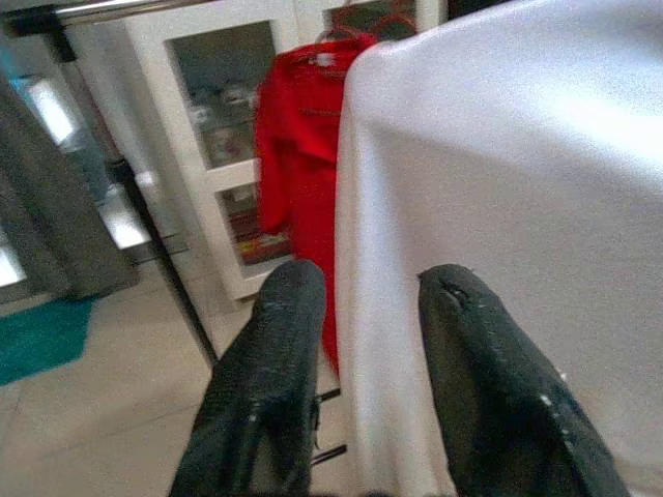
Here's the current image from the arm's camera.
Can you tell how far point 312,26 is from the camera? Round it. 0.92m
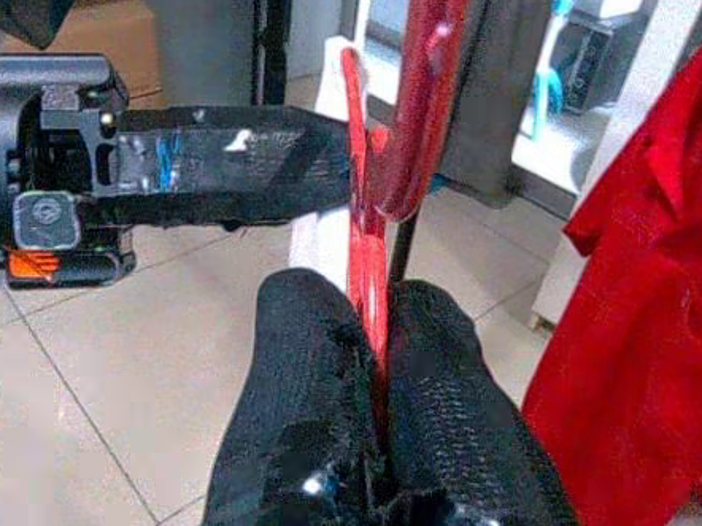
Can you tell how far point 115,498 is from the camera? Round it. 0.94m
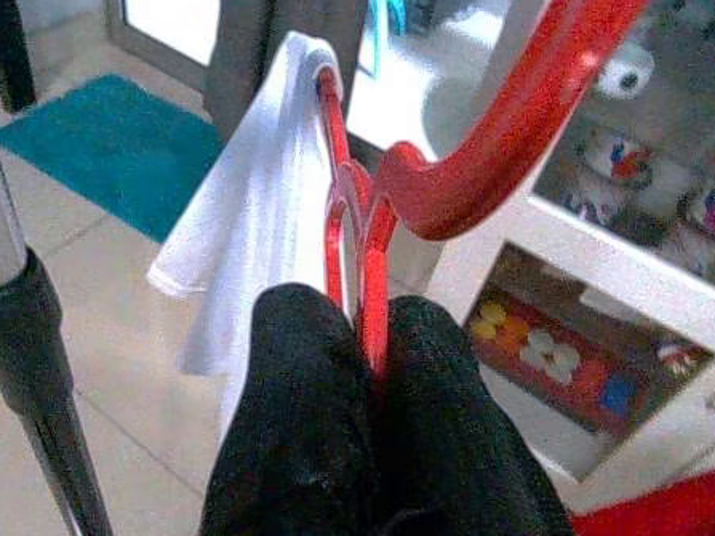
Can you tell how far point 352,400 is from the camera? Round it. 0.07m
